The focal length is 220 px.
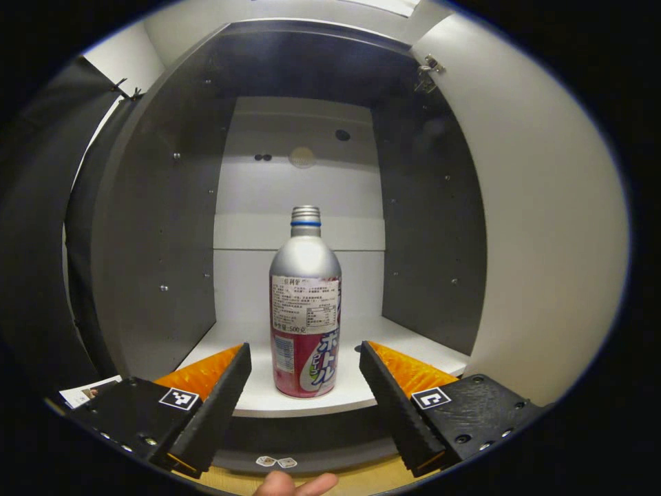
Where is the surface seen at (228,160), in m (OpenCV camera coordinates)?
(-0.211, -0.212, 0.394)

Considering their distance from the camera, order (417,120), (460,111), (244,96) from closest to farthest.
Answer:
(460,111) < (417,120) < (244,96)

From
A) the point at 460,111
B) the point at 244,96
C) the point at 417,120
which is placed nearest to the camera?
the point at 460,111

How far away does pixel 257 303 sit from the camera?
391 millimetres

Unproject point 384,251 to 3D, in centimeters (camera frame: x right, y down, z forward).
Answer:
(11.5, 0.9, 45.9)

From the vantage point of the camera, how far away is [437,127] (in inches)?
9.96

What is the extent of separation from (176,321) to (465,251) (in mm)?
359

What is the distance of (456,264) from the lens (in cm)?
25.4

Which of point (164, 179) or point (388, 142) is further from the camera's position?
point (388, 142)

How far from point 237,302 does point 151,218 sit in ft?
0.901

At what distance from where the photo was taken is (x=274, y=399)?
14.5 centimetres

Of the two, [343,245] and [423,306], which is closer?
[423,306]

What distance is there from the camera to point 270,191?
412 mm

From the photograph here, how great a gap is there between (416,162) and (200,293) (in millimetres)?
427

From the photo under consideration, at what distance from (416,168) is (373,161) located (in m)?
0.170

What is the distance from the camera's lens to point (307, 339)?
146 mm

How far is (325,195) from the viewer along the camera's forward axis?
0.439m

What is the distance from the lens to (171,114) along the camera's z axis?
14.3 cm

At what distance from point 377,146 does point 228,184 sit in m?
0.353

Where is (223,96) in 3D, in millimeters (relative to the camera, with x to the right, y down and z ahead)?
(-200, -342, 295)

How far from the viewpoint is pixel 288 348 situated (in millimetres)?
148

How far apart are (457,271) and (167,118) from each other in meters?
0.391
